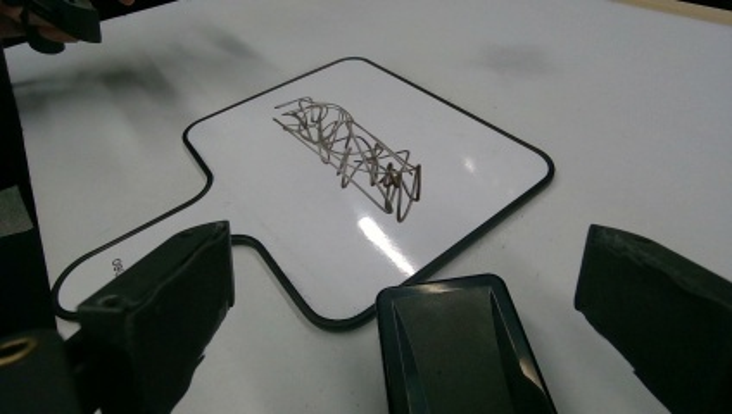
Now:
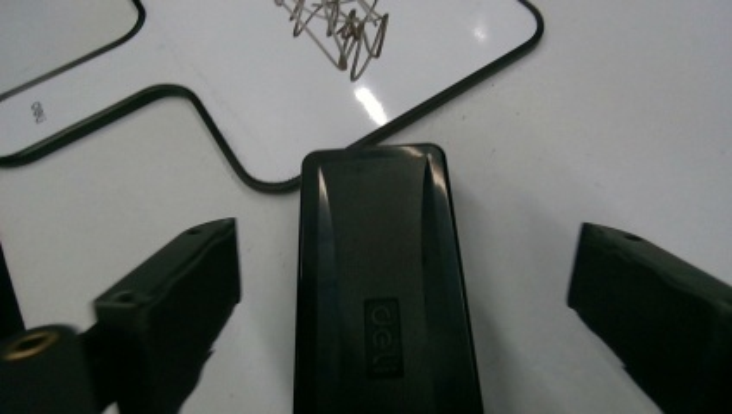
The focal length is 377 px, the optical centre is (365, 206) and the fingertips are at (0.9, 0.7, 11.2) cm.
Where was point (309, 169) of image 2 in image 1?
[383, 304]
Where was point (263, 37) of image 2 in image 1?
[315, 189]
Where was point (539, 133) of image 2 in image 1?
[576, 256]
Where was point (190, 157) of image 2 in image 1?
[257, 300]
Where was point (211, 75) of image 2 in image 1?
[273, 224]
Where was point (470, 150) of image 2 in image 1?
[517, 276]
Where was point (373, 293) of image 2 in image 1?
out of view
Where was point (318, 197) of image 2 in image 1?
[395, 329]
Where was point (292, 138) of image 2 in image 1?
[353, 277]
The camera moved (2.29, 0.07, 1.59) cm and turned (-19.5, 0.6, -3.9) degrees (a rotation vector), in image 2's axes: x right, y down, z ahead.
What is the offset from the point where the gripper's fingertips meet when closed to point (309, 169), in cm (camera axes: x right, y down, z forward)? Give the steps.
Same point in image 1: (383, 304)
Lens distortion: small
Without the rotation = (383, 304) rotated by (19.5, -0.6, 3.9) degrees = (376, 174)
Parallax in x = 376 - 309 = 67 px
Pixels from centre = 376 - 365 = 11 px
Depth = (focal length * move right - pixels from centre * move ahead) / parallax = (377 * 2.29 - 11 * 1.59) / 67 = (863.33 - 17.49) / 67 = 845.84 / 67 = 12.6 cm
Right of the camera = (x - centre x) * depth / focal length = (309 - 365) * 12.6 / 377 = -1.9 cm
Down from the camera = (y - centre y) * depth / focal length = (169 - 206) * 12.6 / 377 = -1.2 cm
Offset = (right, down, depth) - fingertips = (-1.9, -1.2, 12.6) - (0.9, 0.7, 11.2) = (-2.8, -1.9, 1.4) cm
Would closing now pinch that exact spot? no
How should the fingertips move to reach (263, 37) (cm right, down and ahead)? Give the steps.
Same point in image 1: (315, 189)
Lens distortion: small
Without the rotation = (315, 189) rotated by (19.5, -0.6, 3.9) degrees = (313, 49)
Parallax in x = 313 - 263 = 50 px
Pixels from centre = 313 - 365 = -52 px
Depth = (focal length * move right - pixels from centre * move ahead) / parallax = (377 * 2.29 - (-52) * 1.59) / 50 = (863.33 - (-82.68)) / 50 = 946.01 / 50 = 18.9 cm
Right of the camera: about -5.2 cm
Down from the camera: about -8.6 cm
Offset = (right, down, depth) - fingertips = (-5.2, -8.6, 18.9) - (0.9, 0.7, 11.2) = (-6.1, -9.3, 7.7) cm
Would closing now pinch that exact spot? no
